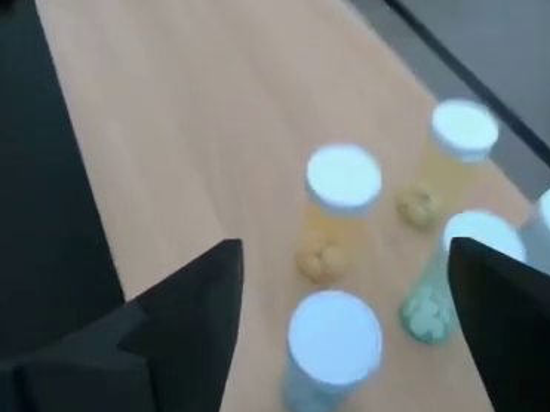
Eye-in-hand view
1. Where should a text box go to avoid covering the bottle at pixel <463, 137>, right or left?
left
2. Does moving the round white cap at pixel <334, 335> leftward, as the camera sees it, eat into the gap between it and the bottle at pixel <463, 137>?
no
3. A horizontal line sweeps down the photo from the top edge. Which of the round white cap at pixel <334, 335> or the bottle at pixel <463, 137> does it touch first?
the bottle
